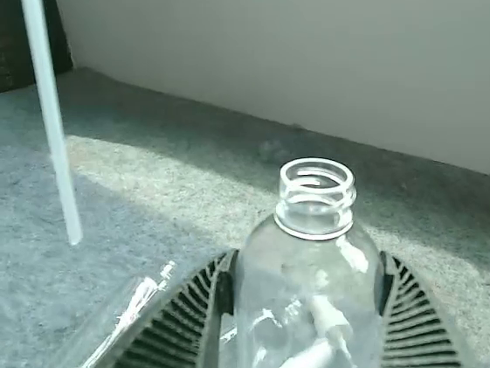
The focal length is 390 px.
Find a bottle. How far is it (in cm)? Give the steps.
Pixel: (309, 268)
Opposite edges: (236, 276), (383, 276)
Size in pixels = 383 - 236 = 147 px
True size ≈ 4.3 cm
Depth = focal length × true size / size in pixels = 390 × 4.3 / 147 = 11.4 cm
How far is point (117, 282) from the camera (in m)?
0.300
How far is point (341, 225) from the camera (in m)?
0.108
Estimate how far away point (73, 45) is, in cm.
68.2
